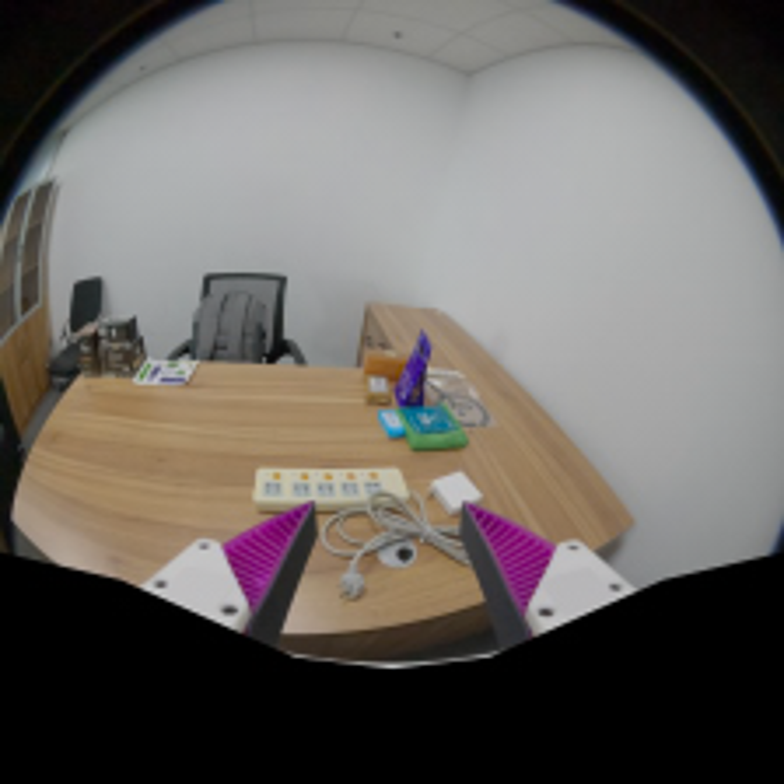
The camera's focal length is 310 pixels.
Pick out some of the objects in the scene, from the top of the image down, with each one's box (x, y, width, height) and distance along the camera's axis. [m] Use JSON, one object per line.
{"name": "black office chair", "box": [168, 273, 140, 91], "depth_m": 1.258}
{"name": "gray backpack", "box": [192, 290, 74, 74], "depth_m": 1.107}
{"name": "purple snack bag", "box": [396, 329, 34, 77], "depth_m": 0.781}
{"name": "brown cardboard box", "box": [364, 350, 46, 32], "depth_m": 0.864}
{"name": "paper booklet", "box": [133, 357, 67, 28], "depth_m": 0.683}
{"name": "coiled gray cable", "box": [427, 378, 63, 49], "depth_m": 0.891}
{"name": "green packet", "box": [399, 402, 70, 50], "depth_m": 0.712}
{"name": "blue packet", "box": [406, 406, 52, 28], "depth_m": 0.747}
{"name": "blue packet", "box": [378, 410, 28, 28], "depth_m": 0.717}
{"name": "white power strip", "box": [252, 469, 158, 42], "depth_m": 0.467}
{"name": "white square adapter", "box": [430, 472, 53, 42], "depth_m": 0.554}
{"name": "coiled gray cable", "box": [318, 490, 151, 108], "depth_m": 0.479}

